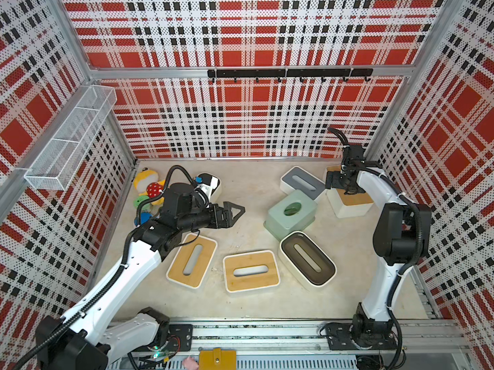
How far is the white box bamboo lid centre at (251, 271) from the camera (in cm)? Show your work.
True size ≈ 18.3 cm
Edge pixels: (224, 275), (278, 267)
Size in pixels = √((278 - 224)² + (275 - 267)²) = 55 px
Focal length ≈ 250 px
Distance = focal length × true size / size in pixels = 250 × 18.3 / 55 = 83.2 cm
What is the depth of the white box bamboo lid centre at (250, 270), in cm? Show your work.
True size ≈ 12.1 cm
Edge pixels: (248, 252), (253, 289)
Size in pixels = √((253 - 248)² + (289 - 252)²) = 37 px
Distance = focal length × true size / size in pixels = 250 × 12.1 / 37 = 81.8 cm
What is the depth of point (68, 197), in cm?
81.7
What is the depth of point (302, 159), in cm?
129.1
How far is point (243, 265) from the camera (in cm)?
84.3
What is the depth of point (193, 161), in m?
1.293
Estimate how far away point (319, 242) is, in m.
0.952
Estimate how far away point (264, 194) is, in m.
1.106
